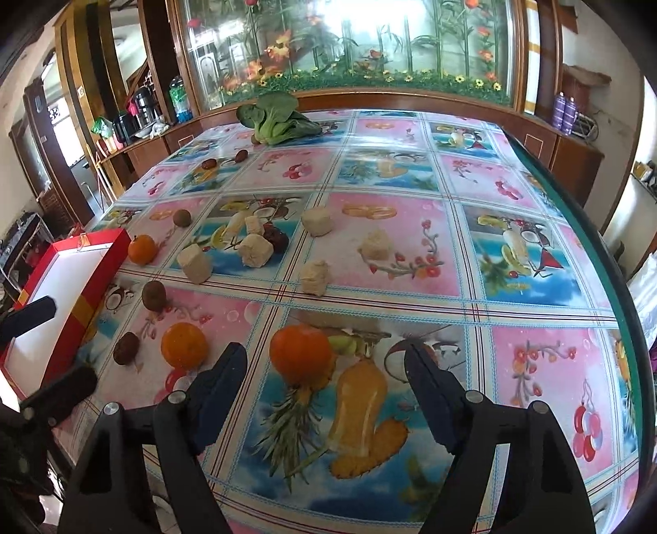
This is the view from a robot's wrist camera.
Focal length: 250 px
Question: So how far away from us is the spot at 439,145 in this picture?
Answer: 35.6 centimetres

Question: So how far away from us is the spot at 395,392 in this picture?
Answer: 13.0 centimetres

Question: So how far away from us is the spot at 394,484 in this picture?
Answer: 9.3 centimetres

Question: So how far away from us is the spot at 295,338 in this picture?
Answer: 13.1 centimetres

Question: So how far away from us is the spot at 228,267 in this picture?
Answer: 21.1 centimetres

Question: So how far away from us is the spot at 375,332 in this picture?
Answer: 15.8 centimetres

